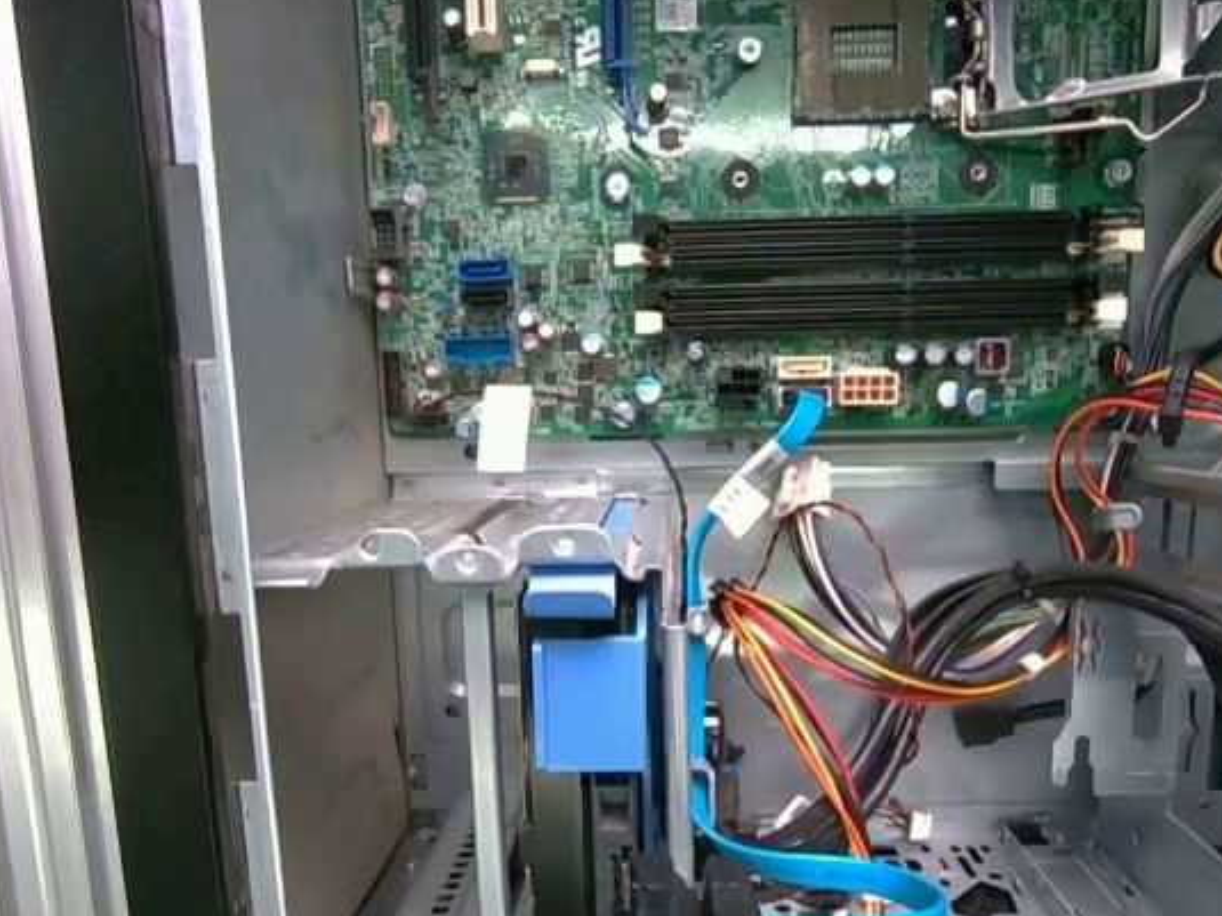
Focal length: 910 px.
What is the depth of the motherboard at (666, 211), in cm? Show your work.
True size ~ 23.9 cm
Endpoints: (371, 211), (1134, 211)
Size in pixels = 1134 - 371 = 763 px
Depth = focal length * true size / size in pixels = 910 * 23.9 / 763 = 28.5 cm
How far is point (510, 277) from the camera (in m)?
0.29
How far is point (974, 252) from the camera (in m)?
0.28
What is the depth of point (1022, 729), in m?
0.33
